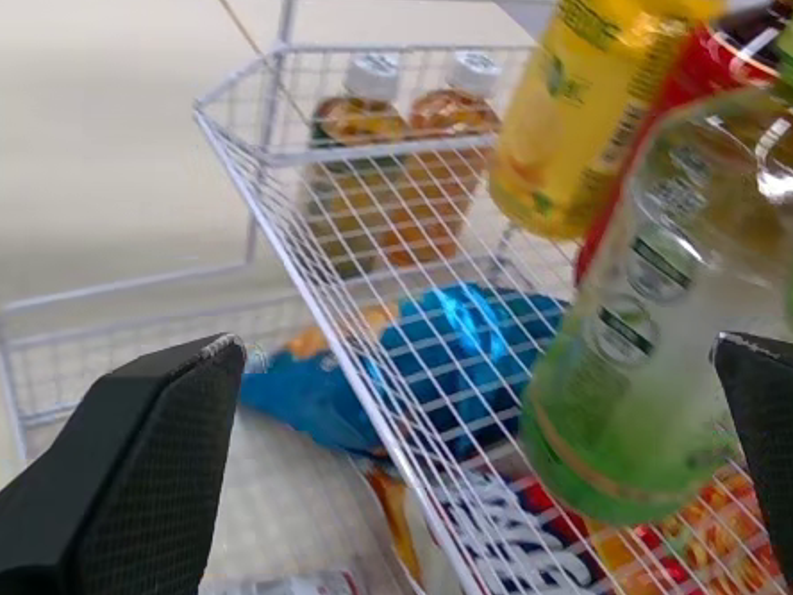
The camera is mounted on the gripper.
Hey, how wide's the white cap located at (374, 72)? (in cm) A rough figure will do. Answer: 3 cm
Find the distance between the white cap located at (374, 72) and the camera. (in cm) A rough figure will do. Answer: 37 cm
